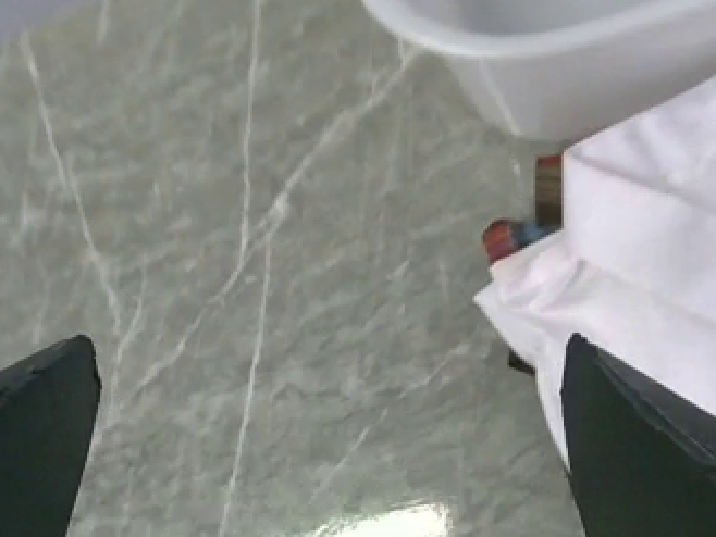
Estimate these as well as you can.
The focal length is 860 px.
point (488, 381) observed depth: 19.6 in
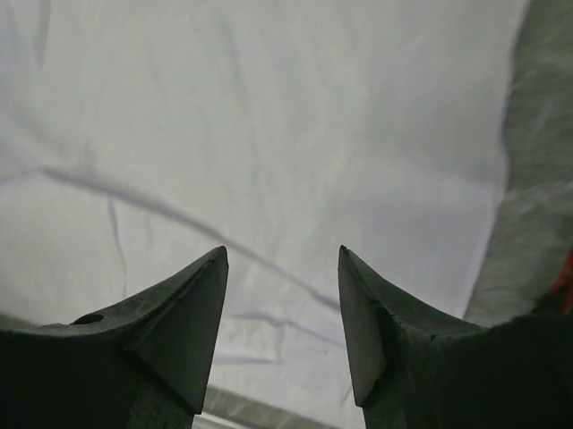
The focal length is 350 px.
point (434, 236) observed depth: 9.8 in
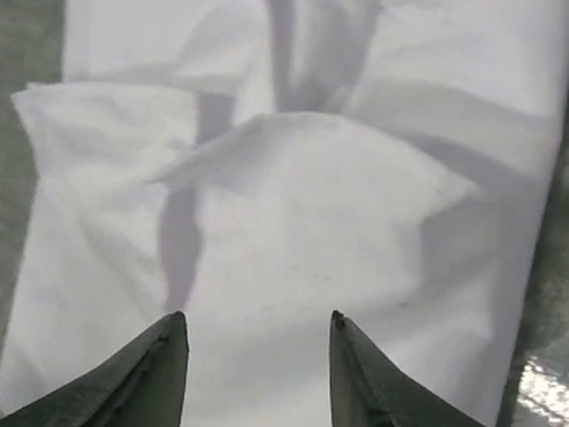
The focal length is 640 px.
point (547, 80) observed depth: 7.2 in
